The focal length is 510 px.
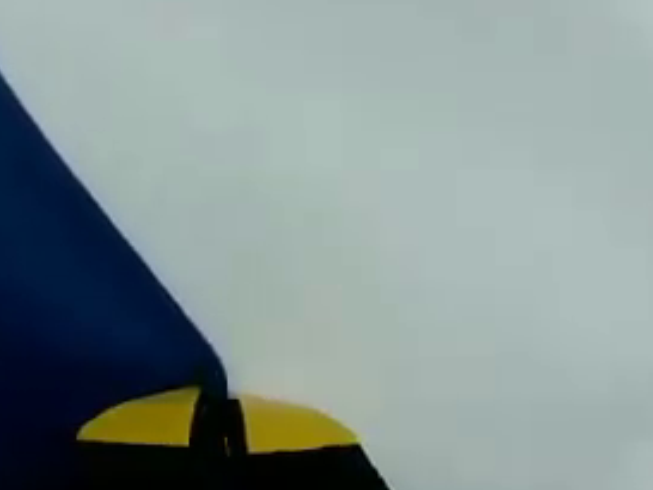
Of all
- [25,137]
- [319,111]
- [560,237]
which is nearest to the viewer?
[25,137]

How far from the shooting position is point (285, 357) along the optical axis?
12.6 centimetres

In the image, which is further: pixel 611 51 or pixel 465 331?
pixel 611 51

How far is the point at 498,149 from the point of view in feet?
0.492

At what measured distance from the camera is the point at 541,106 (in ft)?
0.517

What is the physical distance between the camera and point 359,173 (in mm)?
133

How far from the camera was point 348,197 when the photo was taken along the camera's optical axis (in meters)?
0.132

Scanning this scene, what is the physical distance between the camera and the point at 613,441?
173mm

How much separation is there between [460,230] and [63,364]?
0.112 m

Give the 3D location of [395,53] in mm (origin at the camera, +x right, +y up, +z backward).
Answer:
(22, 54, -138)

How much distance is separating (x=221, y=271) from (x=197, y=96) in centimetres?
4.4

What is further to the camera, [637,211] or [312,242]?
[637,211]

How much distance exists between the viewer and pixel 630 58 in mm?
179

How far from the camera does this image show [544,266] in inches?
6.14

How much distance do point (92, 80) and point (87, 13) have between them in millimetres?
19

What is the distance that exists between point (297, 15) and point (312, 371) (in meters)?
0.095

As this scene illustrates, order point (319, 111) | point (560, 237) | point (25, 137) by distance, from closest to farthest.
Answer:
point (25, 137) → point (319, 111) → point (560, 237)

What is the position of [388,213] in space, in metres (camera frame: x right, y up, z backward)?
(0.017, 0.008, -0.136)

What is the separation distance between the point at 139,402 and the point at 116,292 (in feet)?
0.096

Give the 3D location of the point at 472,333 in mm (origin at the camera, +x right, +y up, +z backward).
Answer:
(44, -27, -146)

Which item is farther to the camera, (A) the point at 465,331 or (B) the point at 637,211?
(B) the point at 637,211

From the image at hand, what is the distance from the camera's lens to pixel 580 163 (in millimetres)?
163

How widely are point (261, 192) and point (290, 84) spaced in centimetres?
3.0
